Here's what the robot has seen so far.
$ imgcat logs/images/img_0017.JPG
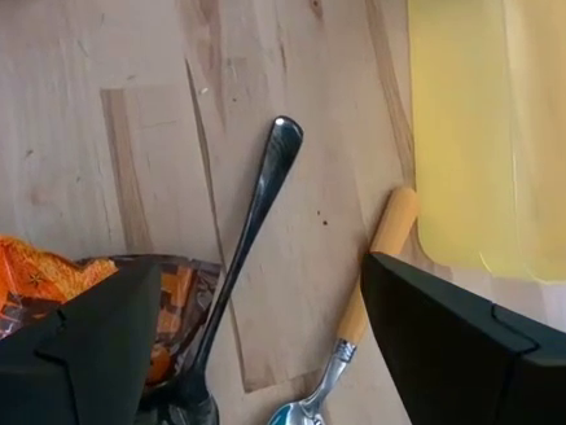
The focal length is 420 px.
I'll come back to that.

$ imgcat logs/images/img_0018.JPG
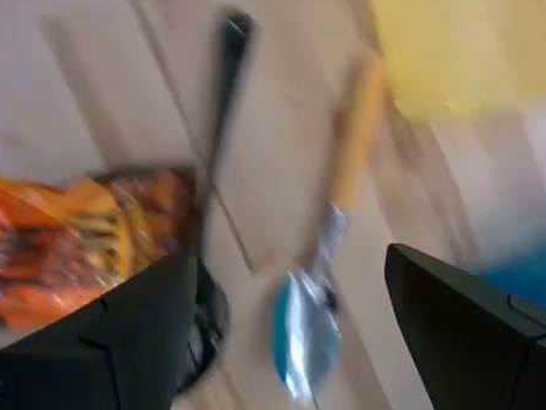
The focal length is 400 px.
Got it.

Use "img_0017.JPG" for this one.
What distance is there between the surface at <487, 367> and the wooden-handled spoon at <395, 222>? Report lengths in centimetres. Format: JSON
{"result_cm": 17.8}

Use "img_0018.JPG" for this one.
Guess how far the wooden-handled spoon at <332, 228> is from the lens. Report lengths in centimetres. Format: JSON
{"result_cm": 22.4}

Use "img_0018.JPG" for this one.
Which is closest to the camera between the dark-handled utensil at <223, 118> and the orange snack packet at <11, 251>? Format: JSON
{"result": "orange snack packet"}

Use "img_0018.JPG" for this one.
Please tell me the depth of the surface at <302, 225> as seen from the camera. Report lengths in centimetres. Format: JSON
{"result_cm": 22.0}

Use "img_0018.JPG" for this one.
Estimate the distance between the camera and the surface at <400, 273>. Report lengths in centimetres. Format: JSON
{"result_cm": 10.9}

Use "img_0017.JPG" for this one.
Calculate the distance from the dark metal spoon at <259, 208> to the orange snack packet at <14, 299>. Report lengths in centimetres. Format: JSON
{"result_cm": 11.6}

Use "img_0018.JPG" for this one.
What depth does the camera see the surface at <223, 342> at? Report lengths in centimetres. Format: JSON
{"result_cm": 19.6}

